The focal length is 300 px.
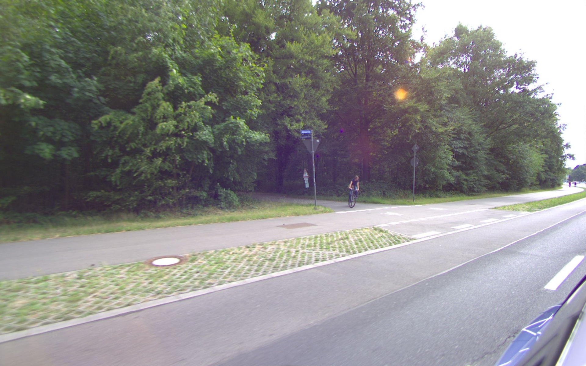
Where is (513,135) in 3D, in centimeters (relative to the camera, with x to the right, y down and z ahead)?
(2398, -454, 3233)

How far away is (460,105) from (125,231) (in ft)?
106

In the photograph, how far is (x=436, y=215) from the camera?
1277 cm

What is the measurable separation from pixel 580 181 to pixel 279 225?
10458cm

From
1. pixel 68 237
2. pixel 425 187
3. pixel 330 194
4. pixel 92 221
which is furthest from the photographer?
pixel 425 187

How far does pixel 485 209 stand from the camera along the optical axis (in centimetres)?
1523

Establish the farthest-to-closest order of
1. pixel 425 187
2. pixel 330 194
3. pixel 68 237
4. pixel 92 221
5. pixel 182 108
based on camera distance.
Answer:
pixel 425 187 → pixel 330 194 → pixel 182 108 → pixel 92 221 → pixel 68 237

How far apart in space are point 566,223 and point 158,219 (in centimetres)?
1430

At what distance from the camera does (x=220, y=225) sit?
926cm

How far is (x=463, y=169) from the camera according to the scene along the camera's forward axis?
2629 cm

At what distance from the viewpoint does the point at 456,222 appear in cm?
1108

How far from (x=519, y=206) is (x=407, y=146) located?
845 cm

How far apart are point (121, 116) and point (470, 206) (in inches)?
684

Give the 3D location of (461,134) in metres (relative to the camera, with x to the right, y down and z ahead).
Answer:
(15.62, -3.93, 27.54)

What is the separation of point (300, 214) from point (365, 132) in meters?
15.3

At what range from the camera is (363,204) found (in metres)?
17.5

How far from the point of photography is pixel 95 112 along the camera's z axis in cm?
963

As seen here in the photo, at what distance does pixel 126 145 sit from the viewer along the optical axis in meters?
8.81

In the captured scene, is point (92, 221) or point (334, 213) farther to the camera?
point (334, 213)

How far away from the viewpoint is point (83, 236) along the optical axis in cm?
726

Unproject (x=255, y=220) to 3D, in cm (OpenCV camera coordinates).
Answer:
(-117, 135, 1050)

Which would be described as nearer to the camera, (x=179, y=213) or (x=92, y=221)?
(x=92, y=221)

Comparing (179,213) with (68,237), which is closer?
(68,237)
